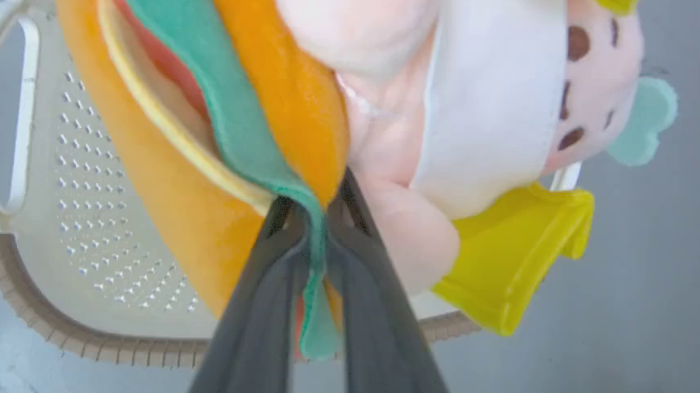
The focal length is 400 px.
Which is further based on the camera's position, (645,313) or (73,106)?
(645,313)

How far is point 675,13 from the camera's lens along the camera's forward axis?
1.649 ft

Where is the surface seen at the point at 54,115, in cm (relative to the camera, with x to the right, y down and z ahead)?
(-17.2, -4.6, 21.4)

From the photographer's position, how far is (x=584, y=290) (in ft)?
1.428

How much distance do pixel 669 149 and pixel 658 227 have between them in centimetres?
9.8

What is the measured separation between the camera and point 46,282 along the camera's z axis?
0.201 meters

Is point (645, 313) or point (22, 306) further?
point (645, 313)

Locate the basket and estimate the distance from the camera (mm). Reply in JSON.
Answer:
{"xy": [56, 213], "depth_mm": 222}

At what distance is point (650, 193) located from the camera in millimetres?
466

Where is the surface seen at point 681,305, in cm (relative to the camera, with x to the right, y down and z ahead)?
(36.8, 12.1, 46.2)

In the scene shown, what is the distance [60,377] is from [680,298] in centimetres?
61.8

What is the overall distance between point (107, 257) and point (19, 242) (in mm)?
67

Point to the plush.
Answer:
[383, 24]

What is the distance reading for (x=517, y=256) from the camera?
0.108 m

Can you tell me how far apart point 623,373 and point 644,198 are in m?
0.190

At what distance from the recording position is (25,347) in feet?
1.022

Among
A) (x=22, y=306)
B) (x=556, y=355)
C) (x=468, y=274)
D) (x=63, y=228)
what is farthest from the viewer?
(x=556, y=355)

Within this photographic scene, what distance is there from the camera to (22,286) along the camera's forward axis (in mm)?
186

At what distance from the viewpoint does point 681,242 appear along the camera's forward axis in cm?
47.0
